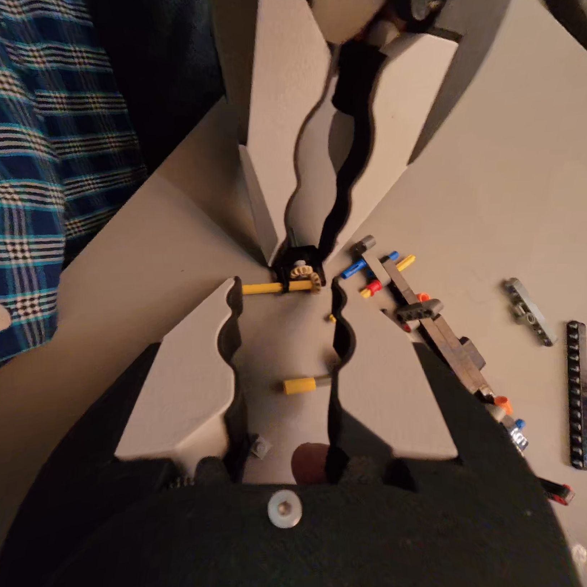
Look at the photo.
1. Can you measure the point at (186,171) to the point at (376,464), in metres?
~0.162 m
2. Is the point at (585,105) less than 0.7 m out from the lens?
Yes
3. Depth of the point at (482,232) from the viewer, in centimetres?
~21.6 cm
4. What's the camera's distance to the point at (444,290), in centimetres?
~19.6 cm
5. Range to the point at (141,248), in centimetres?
~14.5 cm
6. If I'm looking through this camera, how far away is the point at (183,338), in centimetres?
~9.2 cm
